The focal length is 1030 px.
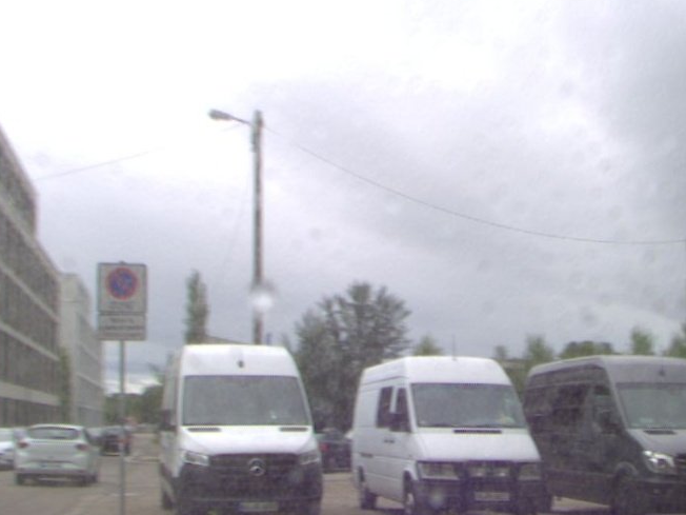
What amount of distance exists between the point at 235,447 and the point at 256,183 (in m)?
12.2

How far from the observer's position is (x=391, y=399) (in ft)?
51.6

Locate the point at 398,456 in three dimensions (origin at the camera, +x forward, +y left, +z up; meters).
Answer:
(15.18, -0.83, -2.85)

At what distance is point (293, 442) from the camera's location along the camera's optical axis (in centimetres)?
1347

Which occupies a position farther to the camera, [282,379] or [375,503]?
[375,503]

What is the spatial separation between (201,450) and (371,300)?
46409 mm

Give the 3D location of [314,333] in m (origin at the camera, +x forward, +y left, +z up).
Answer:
(59.48, 1.60, -4.23)

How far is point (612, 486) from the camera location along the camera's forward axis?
15121mm

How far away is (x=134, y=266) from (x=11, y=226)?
54408mm

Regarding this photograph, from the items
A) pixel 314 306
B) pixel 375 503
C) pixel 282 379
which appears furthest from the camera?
pixel 314 306

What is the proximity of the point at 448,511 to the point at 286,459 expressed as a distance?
2.55 m

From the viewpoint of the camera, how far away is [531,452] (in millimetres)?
14115

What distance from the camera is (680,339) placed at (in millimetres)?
70562

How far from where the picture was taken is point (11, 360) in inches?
2529

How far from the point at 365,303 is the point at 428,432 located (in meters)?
44.5

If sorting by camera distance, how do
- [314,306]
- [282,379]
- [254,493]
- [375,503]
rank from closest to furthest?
[254,493] < [282,379] < [375,503] < [314,306]

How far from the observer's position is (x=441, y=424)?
1438 centimetres

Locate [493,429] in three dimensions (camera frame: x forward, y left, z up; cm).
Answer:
(1443, -215, -235)

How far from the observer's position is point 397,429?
14729 mm

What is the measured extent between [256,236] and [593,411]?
10762mm

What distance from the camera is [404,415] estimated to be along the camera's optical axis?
48.8ft

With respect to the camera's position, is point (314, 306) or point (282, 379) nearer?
point (282, 379)
